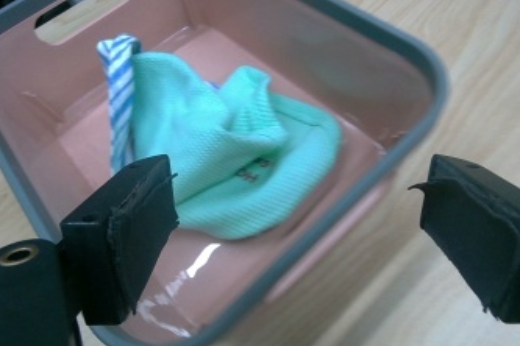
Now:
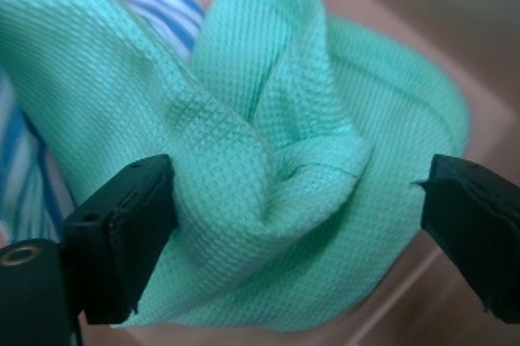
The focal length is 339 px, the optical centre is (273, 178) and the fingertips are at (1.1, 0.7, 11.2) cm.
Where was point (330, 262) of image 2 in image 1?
[266, 189]
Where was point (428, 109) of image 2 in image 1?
[321, 127]
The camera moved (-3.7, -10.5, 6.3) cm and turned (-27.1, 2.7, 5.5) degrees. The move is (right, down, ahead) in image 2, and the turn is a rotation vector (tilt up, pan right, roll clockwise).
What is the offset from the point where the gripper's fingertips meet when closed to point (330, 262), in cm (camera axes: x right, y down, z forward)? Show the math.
Same point in image 1: (266, 189)
Lens distortion: small
Corrected for the turn = (266, 189) rotated by (27.1, -2.7, -5.5) degrees = (241, 20)
Shift in y = 20 - 262 = -242 px
Pixels from centre = 20 - 178 = -158 px
Depth = (focal length * move down - pixels from centre * move ahead) / shift = (339 * (-10.5) - (-158) * 6.3) / (-242) = (-3559.5 - (-995.4)) / (-242) = -2564.1 / (-242) = 10.6 cm
Right of the camera = (x - centre x) * depth / focal length = (330 - 273) * 10.6 / 339 = 1.8 cm
Down from the camera = (y - centre y) * depth / focal length = (262 - 178) * 10.6 / 339 = 2.6 cm
Offset = (right, down, depth) - fingertips = (1.8, 2.6, 10.6) - (1.1, 0.7, 11.2) = (0.7, 1.9, -0.6) cm
Between the fingers? maybe
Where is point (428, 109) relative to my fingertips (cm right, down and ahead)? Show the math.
Same point in image 1: (321, 127)
Lens distortion: small
Corrected for the turn = (321, 127) rotated by (27.1, -2.7, -5.5) degrees = (298, -69)
Shift in y = -69 - 109 = -178 px
Pixels from centre = -69 - 178 = -247 px
Depth = (focal length * move down - pixels from centre * move ahead) / shift = (339 * (-10.5) - (-247) * 6.3) / (-178) = (-3559.5 - (-1556.1)) / (-178) = -2003.4 / (-178) = 11.3 cm
Right of the camera = (x - centre x) * depth / focal length = (428 - 273) * 11.3 / 339 = 5.2 cm
Down from the camera = (y - centre y) * depth / focal length = (109 - 178) * 11.3 / 339 = -2.3 cm
Offset = (right, down, depth) - fingertips = (5.2, -2.3, 11.3) - (1.1, 0.7, 11.2) = (4.1, -3.0, 0.1) cm
Between the fingers? no
